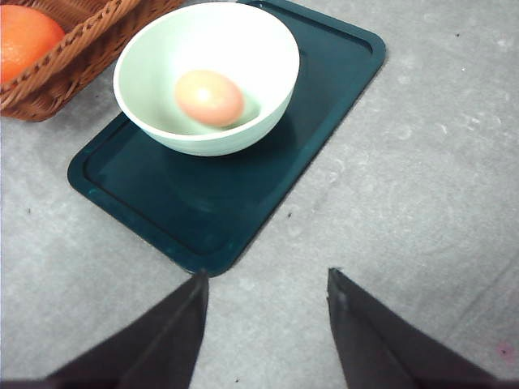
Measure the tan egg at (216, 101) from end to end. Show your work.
Real span ≈ 5.3 cm
Edges: (178, 82), (241, 113)
Span in pixels = √((241 − 178)² + (113 − 82)²) = 70 px
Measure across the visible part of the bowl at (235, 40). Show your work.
Real span ≈ 13.0 cm
Edges: (122, 51), (289, 100)
Span in pixels = √((289 − 122)² + (100 − 51)²) = 174 px
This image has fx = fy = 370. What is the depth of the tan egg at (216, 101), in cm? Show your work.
Depth = focal length × real span / span in pixels = 370 × 5.3 / 70 = 28.0 cm
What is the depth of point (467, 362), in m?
0.072
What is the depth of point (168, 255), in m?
0.257
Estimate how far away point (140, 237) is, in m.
0.266
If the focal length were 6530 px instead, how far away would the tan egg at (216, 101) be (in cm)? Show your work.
Depth = focal length × real span / span in pixels = 6530 × 5.3 / 70 = 494.4 cm
